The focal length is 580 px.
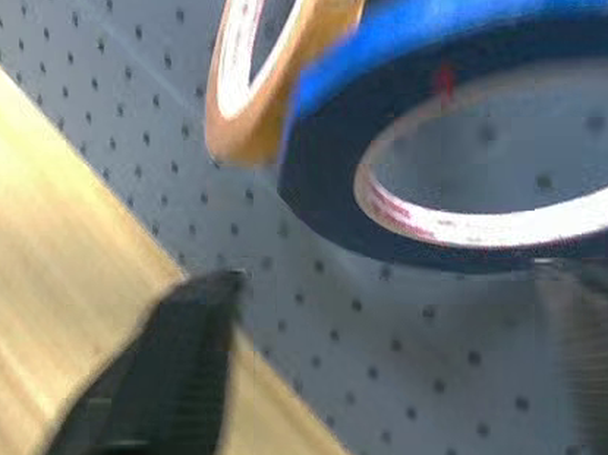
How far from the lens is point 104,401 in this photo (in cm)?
6.9

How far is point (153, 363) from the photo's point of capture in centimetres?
7.3

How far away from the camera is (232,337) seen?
0.092 metres

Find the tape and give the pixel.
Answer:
(523, 101)

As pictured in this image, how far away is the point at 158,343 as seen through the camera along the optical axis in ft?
0.252

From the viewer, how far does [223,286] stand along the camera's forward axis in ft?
0.297

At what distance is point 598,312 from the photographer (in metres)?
0.079
